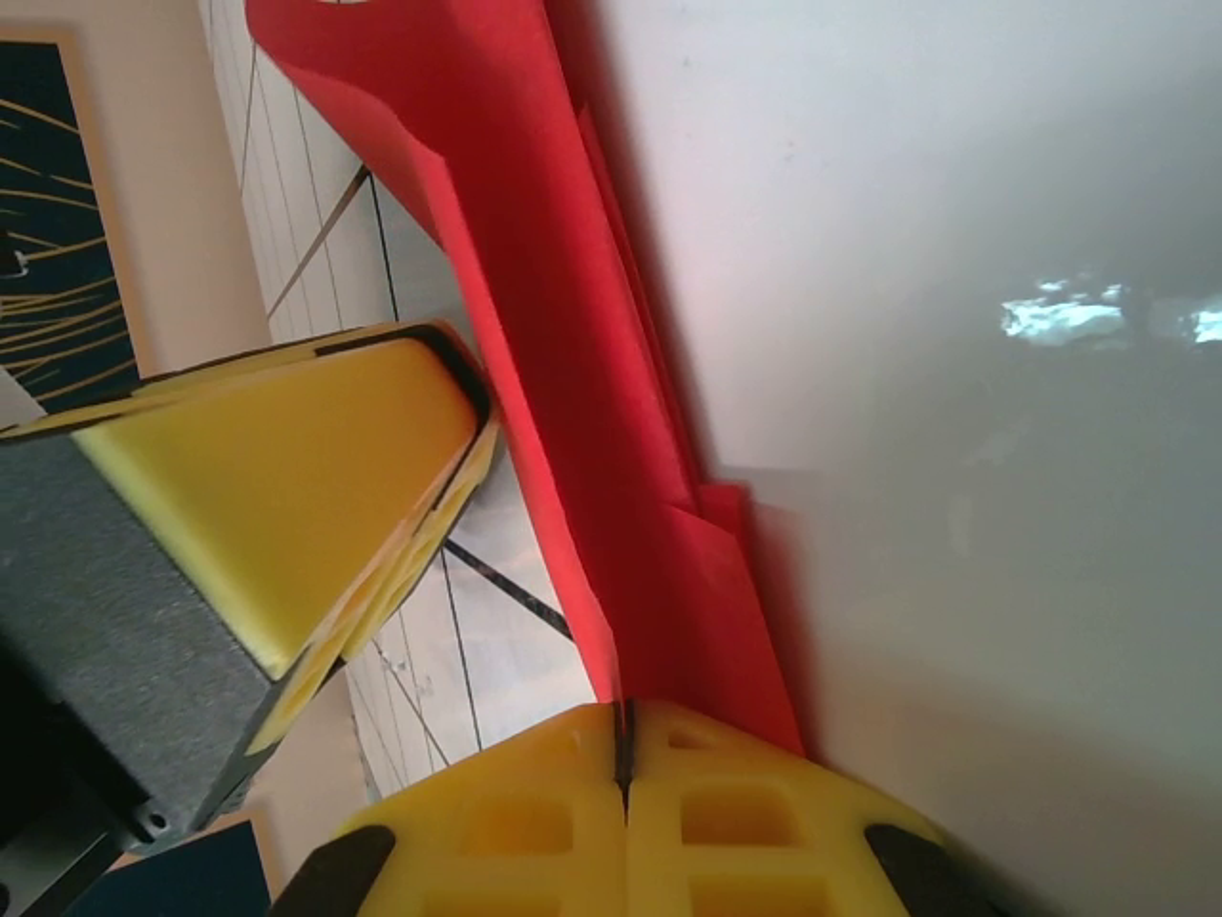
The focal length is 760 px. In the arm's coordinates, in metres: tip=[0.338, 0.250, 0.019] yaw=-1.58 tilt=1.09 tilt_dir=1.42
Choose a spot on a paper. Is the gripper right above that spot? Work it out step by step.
Paper: pixel (556, 325)
Spot straight below the gripper: (694, 719)
Gap right in the image ≈ -0.016 m
Gap up in the image ≈ 0.049 m
Image right, in the arm's axes = (cos(yaw), sin(yaw)) = (cos(-1.58), sin(-1.58)) = (-0.009, -1.000)
Image up, in the arm's axes = (-sin(yaw), cos(yaw)) = (1.000, -0.009)
Move = gap right × image right + gap up × image up = -0.016 × (-0.009, -1.000) + 0.049 × (1.000, -0.009) = (0.049, 0.016) m
Target = tip + move = (0.338, 0.250) + (0.049, 0.016) = (0.387, 0.266) m
Length of the move = √(0.049² + 0.016²) = 0.052 m
Lined up (within 0.02 m)? 0.052 ≥ 0.02, so no
